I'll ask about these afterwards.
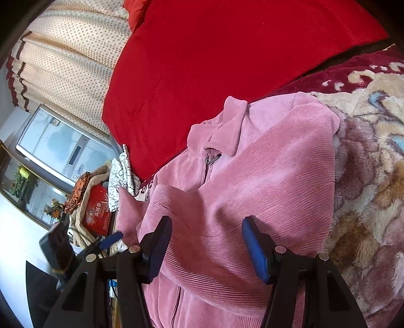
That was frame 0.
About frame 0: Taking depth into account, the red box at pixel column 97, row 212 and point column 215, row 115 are 86.3 cm apart.
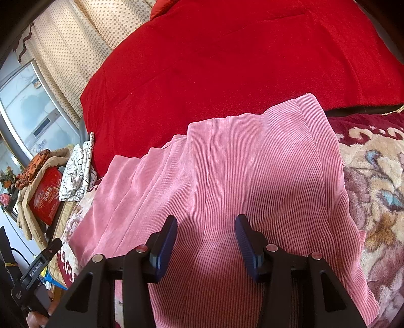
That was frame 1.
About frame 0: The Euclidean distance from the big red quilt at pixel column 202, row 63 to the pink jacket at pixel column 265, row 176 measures 35.1 cm.
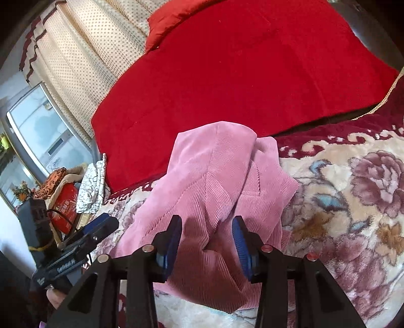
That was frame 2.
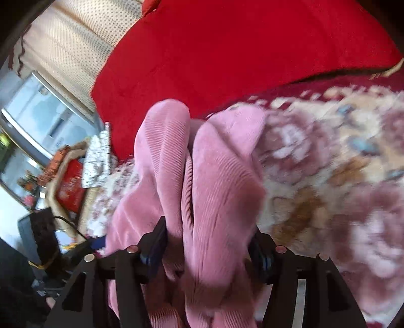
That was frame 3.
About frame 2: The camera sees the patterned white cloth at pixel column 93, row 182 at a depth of 73.5 cm.
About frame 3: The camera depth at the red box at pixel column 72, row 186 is 67.1 cm.
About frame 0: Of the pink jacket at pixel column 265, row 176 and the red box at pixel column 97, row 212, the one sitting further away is the red box.
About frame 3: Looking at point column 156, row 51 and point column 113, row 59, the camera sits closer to point column 156, row 51.
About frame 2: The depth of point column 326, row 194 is 16.5 cm.
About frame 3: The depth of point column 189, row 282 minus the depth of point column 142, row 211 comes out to -6.2 cm.
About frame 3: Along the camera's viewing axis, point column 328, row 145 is 14.2 cm out.
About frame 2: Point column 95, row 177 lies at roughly 74.5 cm from the camera.
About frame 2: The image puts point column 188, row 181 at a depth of 18.4 cm.
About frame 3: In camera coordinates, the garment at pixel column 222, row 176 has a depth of 7.6 cm.
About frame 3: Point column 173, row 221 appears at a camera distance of 9.4 cm.
